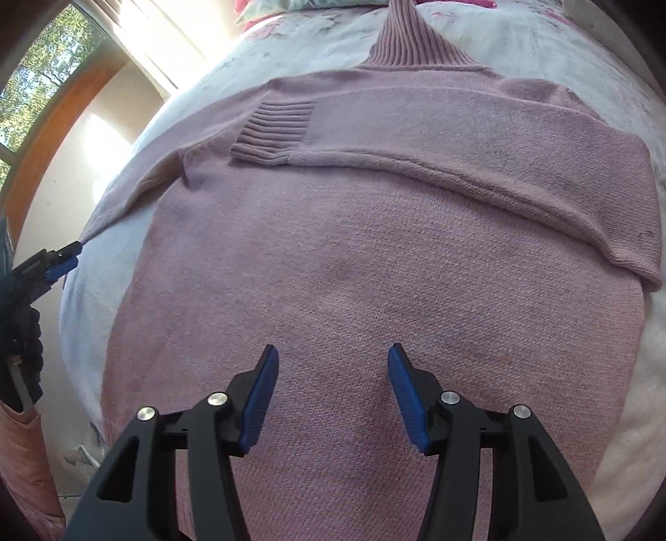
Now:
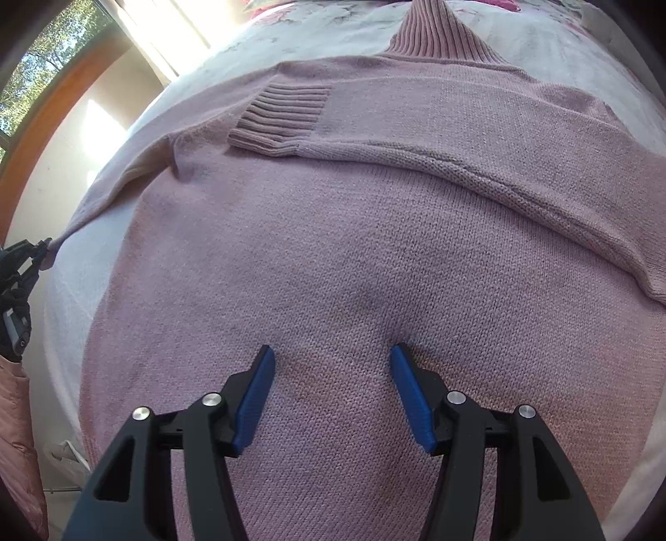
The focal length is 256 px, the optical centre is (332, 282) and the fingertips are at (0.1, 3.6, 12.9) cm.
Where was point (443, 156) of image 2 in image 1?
[402, 156]
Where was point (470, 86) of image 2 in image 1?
[434, 90]
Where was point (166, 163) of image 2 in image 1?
[177, 174]
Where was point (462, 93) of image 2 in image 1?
[426, 98]
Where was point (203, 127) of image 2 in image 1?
[208, 142]
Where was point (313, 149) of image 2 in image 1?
[300, 158]
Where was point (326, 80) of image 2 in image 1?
[311, 95]
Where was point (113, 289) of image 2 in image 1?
[136, 282]
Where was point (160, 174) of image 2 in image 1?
[172, 184]
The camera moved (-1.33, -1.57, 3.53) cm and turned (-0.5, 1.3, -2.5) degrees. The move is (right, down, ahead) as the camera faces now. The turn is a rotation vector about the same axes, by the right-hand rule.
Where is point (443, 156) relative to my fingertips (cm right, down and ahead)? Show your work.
Same point in image 1: (402, 156)
Lens distortion: too large to triangulate
Depth by eye ≈ 12.1 cm
Right of the camera ≈ 6.2 cm
Down from the camera ≈ -7.1 cm
Offset = (right, down, depth) - fingertips = (6.2, -7.1, 12.1) - (0.1, 3.6, 12.9) = (6.1, -10.7, -0.8) cm
Between the fingers? no
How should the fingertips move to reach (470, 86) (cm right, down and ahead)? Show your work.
Same point in image 1: (434, 90)
Lens distortion: too large to triangulate
Depth by eye ≈ 13.7 cm
Right of the camera ≈ 11.1 cm
Down from the camera ≈ -15.9 cm
Offset = (right, down, depth) - fingertips = (11.1, -15.9, 13.7) - (0.1, 3.6, 12.9) = (11.0, -19.5, 0.8) cm
Between the fingers? no
